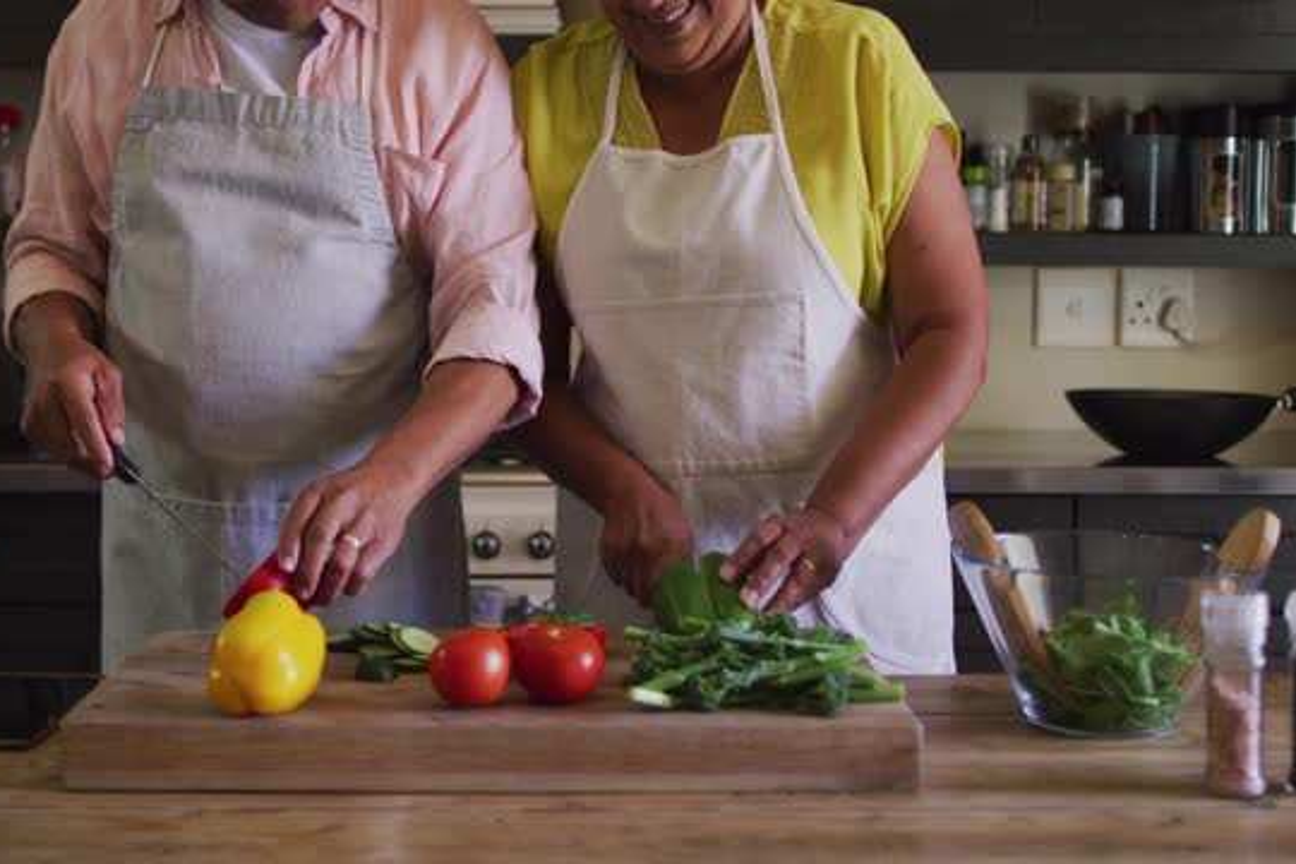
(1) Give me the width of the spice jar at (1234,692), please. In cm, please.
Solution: Around 4.2 centimeters, I'd say.
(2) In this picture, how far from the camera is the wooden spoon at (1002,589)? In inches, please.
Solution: The depth is 84.2 inches.
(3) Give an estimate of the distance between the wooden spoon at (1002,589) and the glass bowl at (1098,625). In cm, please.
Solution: Approximately 8.6 centimeters.
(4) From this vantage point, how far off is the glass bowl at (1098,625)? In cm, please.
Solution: It's 209.8 centimeters away.
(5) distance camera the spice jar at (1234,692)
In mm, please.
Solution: Approximately 1990 millimeters.
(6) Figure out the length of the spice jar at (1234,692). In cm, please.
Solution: I make the spice jar at (1234,692) about 15.5 centimeters.
